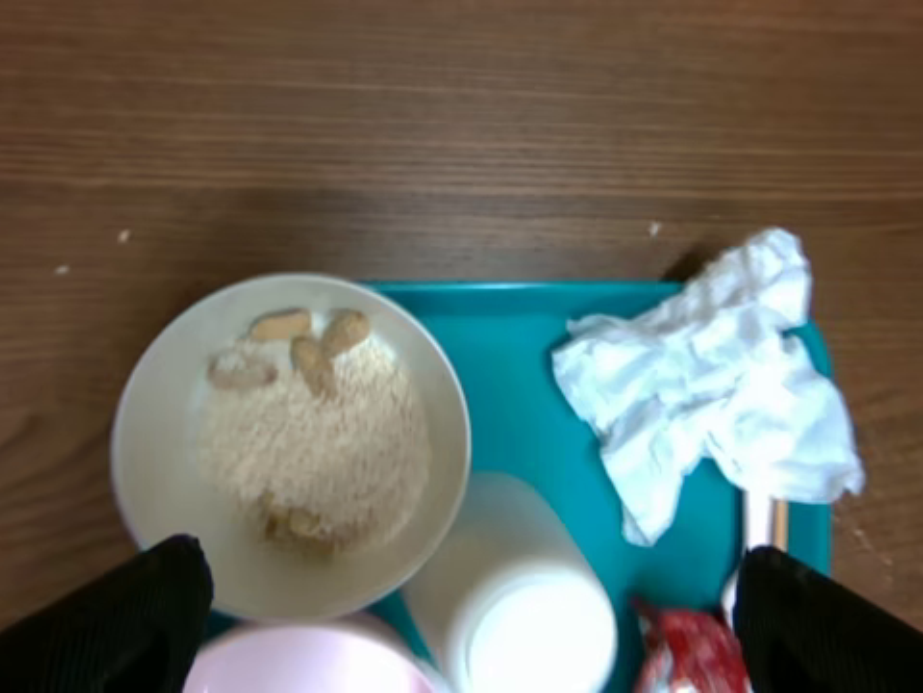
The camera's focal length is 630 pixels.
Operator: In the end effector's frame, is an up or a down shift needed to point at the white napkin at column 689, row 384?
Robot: down
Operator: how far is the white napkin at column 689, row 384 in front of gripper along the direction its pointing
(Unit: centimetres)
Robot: about 15.7 centimetres
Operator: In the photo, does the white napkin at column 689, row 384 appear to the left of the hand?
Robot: nope
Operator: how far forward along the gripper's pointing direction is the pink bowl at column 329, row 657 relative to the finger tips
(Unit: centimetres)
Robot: about 7.6 centimetres
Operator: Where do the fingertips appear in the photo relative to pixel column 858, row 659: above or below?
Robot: above
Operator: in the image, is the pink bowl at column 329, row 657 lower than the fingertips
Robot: yep
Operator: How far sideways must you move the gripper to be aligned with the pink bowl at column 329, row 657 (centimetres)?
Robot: 5.0 centimetres left
